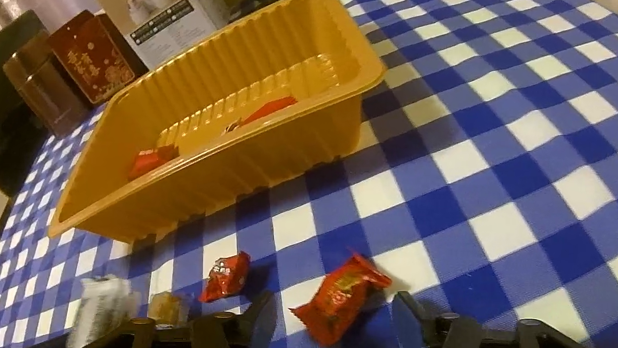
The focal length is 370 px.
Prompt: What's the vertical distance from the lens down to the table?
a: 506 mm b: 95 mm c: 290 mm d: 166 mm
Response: d

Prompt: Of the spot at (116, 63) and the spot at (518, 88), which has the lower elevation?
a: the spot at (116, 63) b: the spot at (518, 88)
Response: b

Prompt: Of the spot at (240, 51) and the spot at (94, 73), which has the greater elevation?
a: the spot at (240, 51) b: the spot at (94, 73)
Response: b

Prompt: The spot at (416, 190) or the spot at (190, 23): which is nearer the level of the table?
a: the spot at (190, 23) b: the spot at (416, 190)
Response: b

